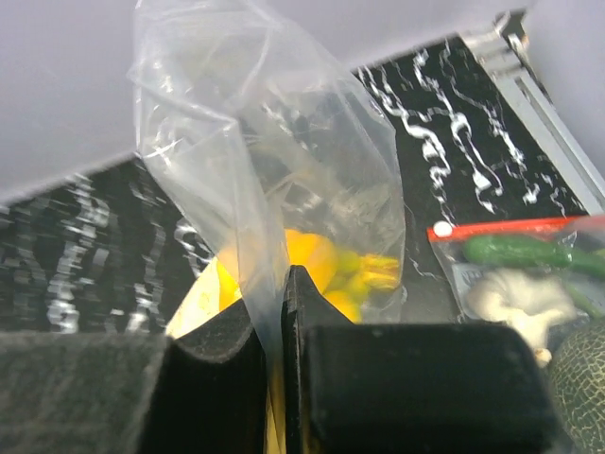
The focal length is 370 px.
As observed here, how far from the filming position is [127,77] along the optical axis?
1.270ft

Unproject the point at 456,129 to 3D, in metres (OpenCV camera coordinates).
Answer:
(0.168, -0.111, 0.407)

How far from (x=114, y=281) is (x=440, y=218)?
1.149 ft

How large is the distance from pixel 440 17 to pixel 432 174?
7.80 inches

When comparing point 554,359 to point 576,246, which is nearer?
point 554,359

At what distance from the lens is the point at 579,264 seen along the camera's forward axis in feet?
0.955

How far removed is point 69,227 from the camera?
441 mm

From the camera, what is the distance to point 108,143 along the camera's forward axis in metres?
0.451

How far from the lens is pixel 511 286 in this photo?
309 mm

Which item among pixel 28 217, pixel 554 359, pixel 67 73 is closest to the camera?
pixel 554 359

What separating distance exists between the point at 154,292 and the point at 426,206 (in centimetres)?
29.6

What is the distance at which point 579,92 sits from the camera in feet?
1.311

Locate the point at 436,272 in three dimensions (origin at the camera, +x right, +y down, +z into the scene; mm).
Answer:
(126, 40, 350)

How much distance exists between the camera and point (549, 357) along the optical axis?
0.251 m

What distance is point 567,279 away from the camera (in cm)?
29.1

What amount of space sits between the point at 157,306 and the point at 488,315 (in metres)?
0.314

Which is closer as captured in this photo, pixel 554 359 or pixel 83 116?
pixel 554 359

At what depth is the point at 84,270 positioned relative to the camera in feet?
1.361

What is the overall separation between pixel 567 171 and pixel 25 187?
634 millimetres

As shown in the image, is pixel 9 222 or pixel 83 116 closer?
pixel 83 116

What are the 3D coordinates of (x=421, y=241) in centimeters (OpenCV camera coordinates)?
(11.6, 1.1, 36.4)

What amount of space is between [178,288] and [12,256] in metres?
0.223

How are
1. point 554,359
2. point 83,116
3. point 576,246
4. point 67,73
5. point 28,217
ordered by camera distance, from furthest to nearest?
point 28,217, point 83,116, point 67,73, point 576,246, point 554,359
